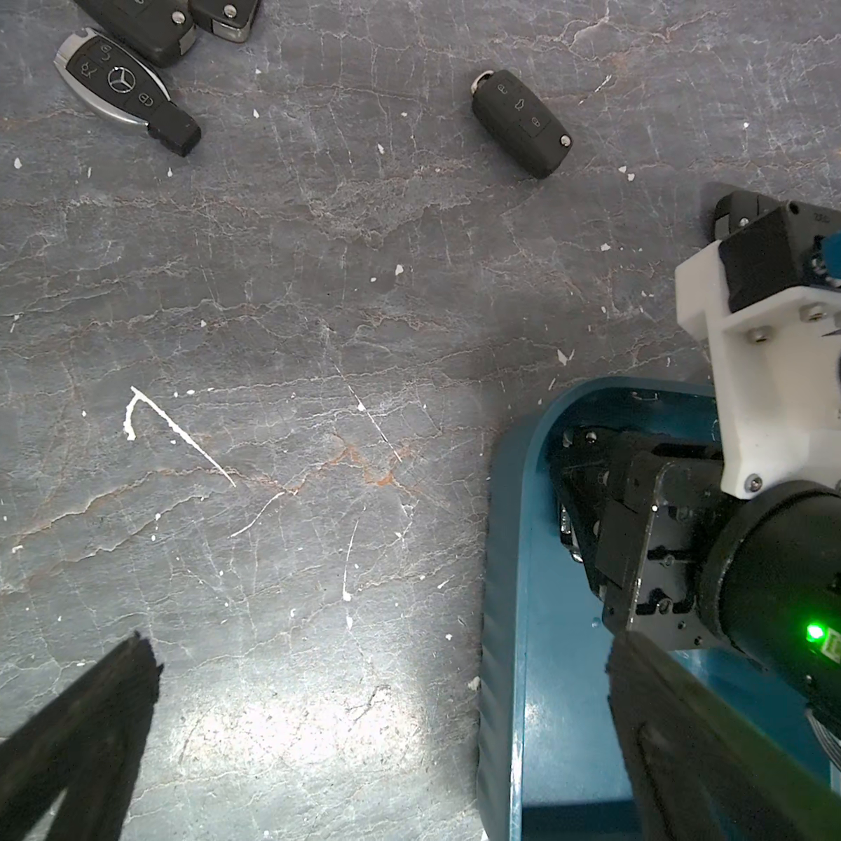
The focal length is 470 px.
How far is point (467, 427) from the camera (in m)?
0.272
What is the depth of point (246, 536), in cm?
24.3
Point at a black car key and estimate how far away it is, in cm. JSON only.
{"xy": [511, 112], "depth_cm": 27.9}
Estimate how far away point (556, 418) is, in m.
0.229
